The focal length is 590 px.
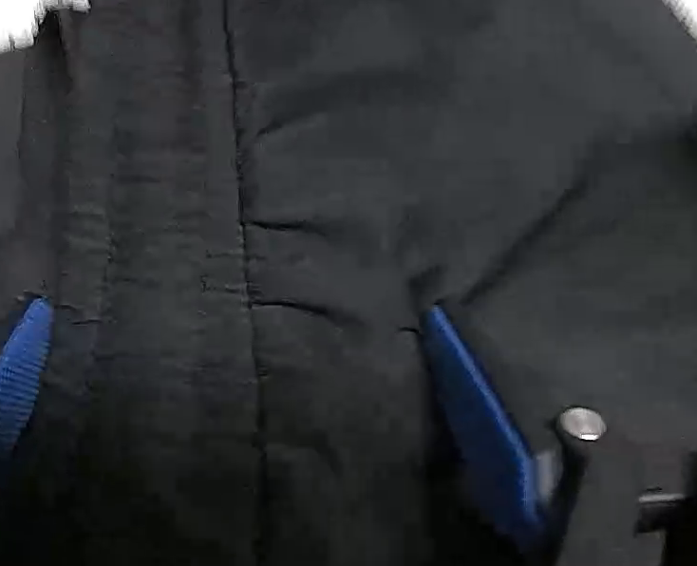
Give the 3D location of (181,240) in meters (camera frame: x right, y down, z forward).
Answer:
(-0.039, -0.009, 0.133)

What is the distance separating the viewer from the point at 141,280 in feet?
0.41

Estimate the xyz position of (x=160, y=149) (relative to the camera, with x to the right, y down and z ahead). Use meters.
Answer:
(-0.048, -0.034, 0.142)

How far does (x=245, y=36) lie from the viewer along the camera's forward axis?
165 mm

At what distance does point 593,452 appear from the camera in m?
0.08

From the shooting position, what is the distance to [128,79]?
0.15 metres

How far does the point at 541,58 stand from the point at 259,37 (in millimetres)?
107

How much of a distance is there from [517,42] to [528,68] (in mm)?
13

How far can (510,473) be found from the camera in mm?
85

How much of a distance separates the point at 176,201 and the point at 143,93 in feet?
0.12

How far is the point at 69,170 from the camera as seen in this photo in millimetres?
134

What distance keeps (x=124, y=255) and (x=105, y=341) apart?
22 millimetres

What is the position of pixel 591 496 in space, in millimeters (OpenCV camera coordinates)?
(34, 30, 72)

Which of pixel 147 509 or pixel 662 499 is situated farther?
pixel 147 509

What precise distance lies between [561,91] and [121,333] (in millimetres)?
167

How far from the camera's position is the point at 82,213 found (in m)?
0.13

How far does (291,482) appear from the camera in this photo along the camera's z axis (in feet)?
0.37

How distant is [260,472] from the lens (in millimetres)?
113
